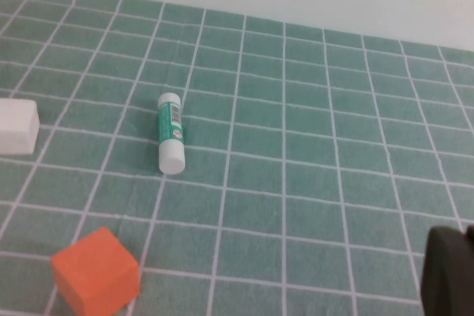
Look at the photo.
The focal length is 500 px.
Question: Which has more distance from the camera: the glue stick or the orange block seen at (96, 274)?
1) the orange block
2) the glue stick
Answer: 2)

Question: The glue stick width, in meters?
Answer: 0.019 m

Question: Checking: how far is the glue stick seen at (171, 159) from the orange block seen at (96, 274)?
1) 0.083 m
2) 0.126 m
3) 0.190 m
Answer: 2)

